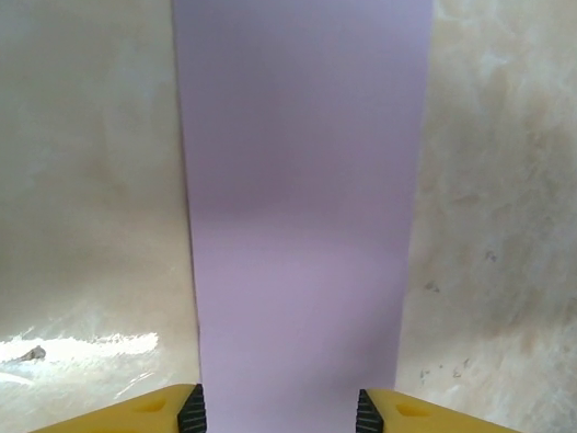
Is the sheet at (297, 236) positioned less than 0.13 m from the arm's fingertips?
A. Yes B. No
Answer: A
